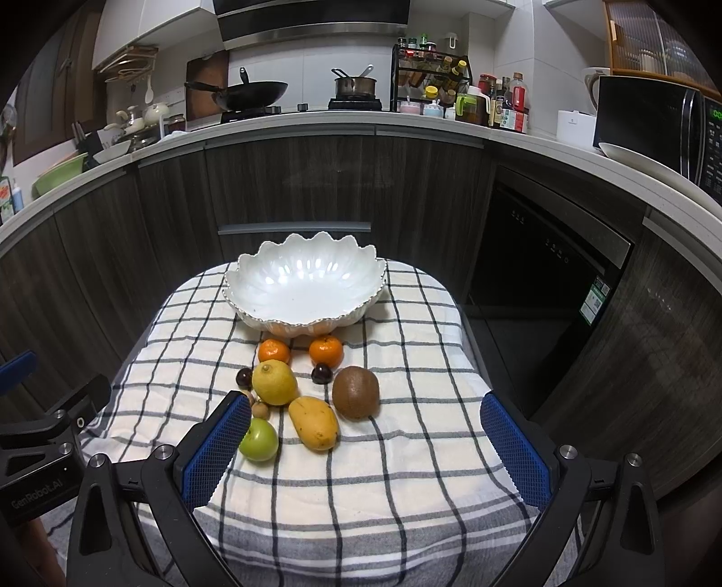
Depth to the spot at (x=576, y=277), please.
Roughly 435 millimeters

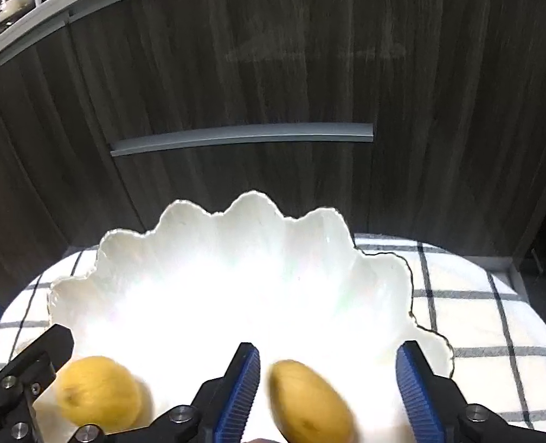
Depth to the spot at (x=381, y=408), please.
Roughly 164 millimeters

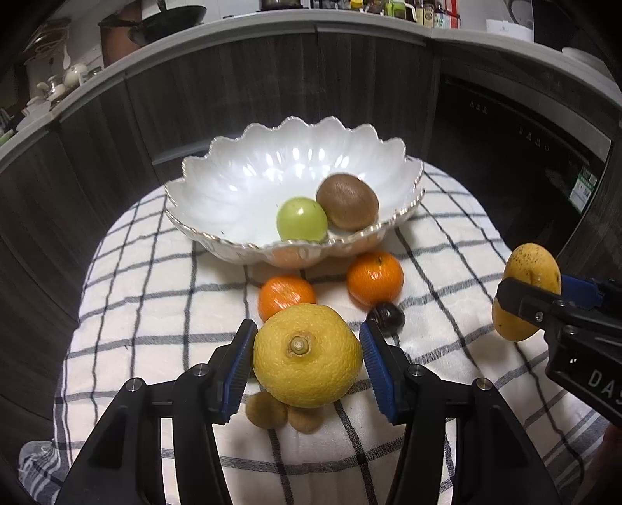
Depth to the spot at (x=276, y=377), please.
Roughly 88 millimeters

